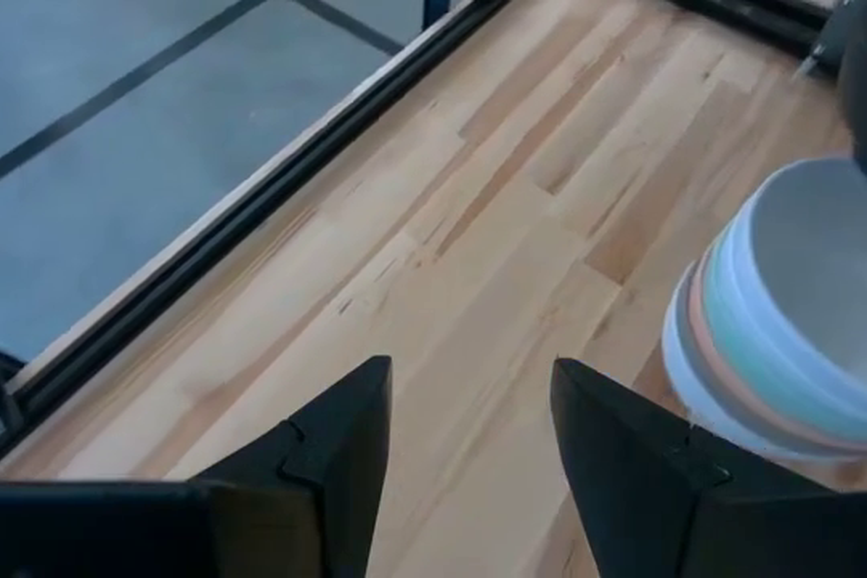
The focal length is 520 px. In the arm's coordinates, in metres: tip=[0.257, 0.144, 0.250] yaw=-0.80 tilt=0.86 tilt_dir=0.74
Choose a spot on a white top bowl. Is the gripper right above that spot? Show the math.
White top bowl: at (845, 251)
Where the gripper would land: (440, 519)
Gap right in the image ~ 0.217 m
Gap up in the image ~ 0.118 m
Image right, in the arm's axes = (cos(yaw), sin(yaw)) = (cos(-0.80), sin(-0.80)) = (0.697, -0.717)
Image up, in the arm's axes = (-sin(yaw), cos(yaw)) = (0.717, 0.697)
Move = gap right * image right + gap up * image up = 0.217 * (0.697, -0.717) + 0.118 * (0.717, 0.697) = (0.236, -0.073) m
New position = tip + move = (0.257, 0.144) + (0.236, -0.073) = (0.493, 0.071) m
Distance to move = sqrt(0.236**2 + (-0.073)**2) = 0.247 m
Lined up (within 0.02 m)? 0.247 >= 0.02, so no
